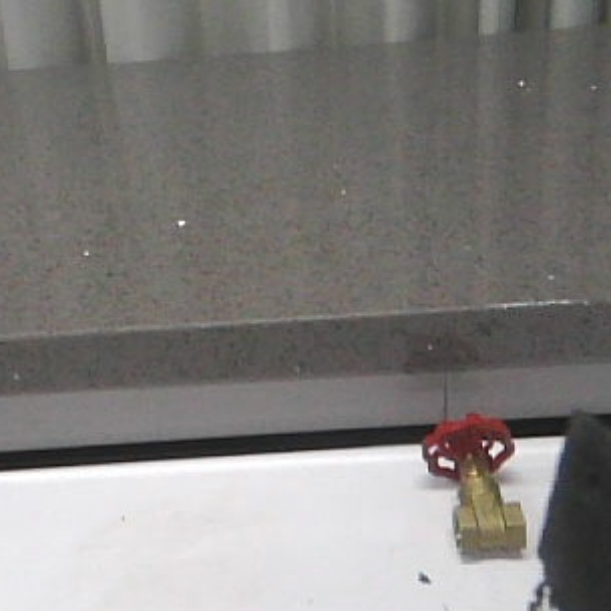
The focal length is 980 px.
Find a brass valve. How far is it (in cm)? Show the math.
Position in the image: (467, 449)
Edge pixels: (459, 420), (499, 551)
Size in pixels = √((499 − 459)² + (551 − 420)²) = 137 px
True size ≈ 7.2 cm
Distance from the camera = focal length × true size / size in pixels = 980 × 7.2 / 137 = 51.5 cm
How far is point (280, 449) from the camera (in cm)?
61.2
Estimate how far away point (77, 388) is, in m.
0.593
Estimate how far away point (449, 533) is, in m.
0.535
